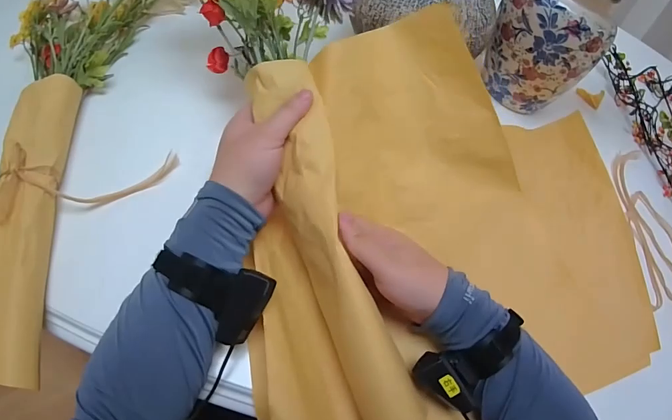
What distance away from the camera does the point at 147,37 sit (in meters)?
0.57

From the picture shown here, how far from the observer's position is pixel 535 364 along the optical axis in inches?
12.91

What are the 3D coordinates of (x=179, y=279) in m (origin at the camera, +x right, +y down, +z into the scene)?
(-0.133, 0.059, 0.329)

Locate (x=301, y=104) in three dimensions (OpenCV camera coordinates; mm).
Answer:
(-33, -100, 382)

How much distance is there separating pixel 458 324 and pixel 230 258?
0.21 metres

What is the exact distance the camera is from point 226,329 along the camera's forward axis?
342 mm

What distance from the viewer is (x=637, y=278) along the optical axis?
0.45 metres

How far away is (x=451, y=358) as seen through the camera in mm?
351

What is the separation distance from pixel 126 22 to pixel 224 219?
0.43 m

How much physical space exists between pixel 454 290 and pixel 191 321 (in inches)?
8.95

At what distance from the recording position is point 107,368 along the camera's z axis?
28.7 cm

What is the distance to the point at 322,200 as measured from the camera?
358 mm

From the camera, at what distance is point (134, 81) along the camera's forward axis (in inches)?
20.71

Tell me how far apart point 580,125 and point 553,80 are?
0.10 m

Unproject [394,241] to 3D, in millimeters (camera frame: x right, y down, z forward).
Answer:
(51, 27, 355)

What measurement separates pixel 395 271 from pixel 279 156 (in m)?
0.15

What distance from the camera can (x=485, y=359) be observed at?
1.118 ft

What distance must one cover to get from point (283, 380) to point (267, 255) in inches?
5.04
